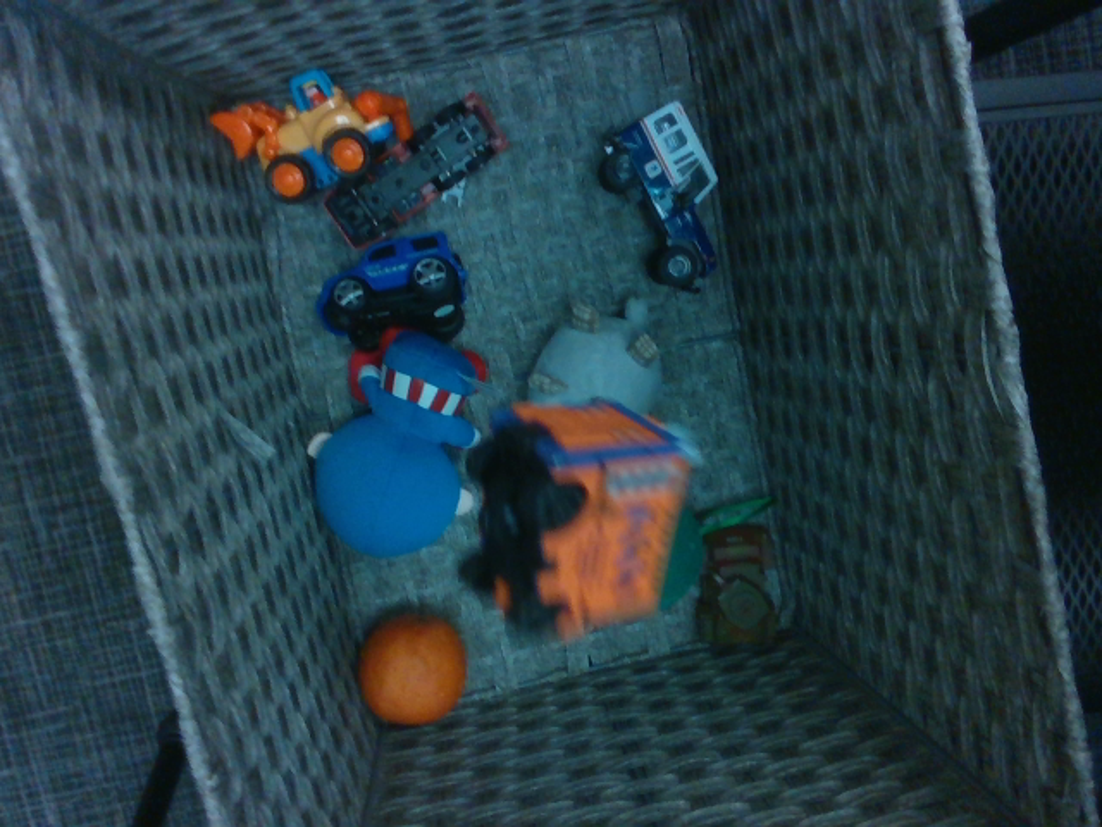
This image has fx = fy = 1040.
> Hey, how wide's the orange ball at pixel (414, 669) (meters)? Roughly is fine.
Approximately 0.05 meters
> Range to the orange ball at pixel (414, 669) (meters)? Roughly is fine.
Approximately 0.43 meters
